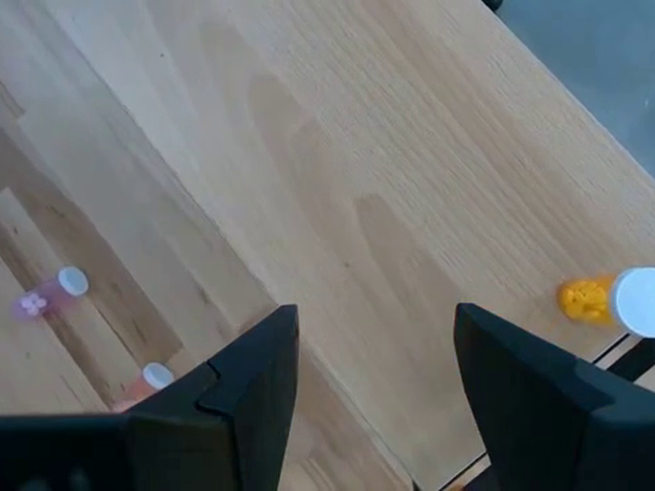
the white cap near x=647, y=298 horizontal offset from tool tip:
right: 4.1 inches
the white cap near x=647, y=298 distance along gripper axis:
2.1 inches
